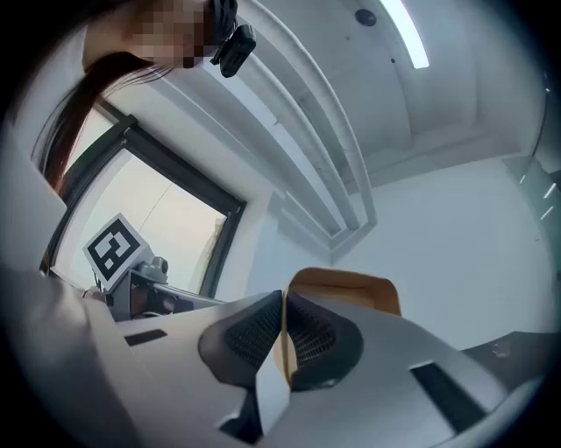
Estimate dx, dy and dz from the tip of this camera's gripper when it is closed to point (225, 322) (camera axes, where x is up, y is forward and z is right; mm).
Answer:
(7, -56, -19)

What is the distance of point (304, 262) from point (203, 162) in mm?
989

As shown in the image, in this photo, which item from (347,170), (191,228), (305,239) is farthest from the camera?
(347,170)

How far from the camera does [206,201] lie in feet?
2.66

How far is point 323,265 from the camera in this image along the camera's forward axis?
1264 mm

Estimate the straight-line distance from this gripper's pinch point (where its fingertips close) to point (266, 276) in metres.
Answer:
0.57

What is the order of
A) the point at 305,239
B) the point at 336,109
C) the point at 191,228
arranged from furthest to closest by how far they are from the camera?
the point at 305,239, the point at 191,228, the point at 336,109

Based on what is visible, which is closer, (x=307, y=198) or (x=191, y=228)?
(x=191, y=228)

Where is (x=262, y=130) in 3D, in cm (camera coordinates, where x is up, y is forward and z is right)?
(58.5, 72.7, -11.7)

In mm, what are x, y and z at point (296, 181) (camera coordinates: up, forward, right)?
(346, 1047, 126)

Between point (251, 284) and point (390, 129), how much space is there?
2889mm

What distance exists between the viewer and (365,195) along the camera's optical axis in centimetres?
102.5

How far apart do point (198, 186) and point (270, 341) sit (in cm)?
91.4

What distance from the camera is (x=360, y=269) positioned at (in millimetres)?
1212

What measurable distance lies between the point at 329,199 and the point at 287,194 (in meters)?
0.47

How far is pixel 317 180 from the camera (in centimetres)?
110.6

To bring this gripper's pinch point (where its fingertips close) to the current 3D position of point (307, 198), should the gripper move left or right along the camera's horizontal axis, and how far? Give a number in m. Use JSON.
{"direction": "right", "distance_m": 0.246}

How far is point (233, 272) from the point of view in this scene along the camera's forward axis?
64.5 cm

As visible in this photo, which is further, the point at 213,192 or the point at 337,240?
the point at 337,240

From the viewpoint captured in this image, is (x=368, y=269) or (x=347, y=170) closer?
(x=368, y=269)

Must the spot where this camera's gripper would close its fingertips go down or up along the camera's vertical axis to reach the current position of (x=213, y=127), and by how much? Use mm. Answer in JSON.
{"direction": "up", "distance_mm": 555}

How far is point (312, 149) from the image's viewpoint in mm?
773

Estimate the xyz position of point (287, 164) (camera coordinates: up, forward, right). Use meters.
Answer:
(0.434, 0.925, 0.043)

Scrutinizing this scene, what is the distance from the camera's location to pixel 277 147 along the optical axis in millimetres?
818

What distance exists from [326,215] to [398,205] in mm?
900

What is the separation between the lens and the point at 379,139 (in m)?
1.77

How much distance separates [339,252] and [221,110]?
1687 millimetres
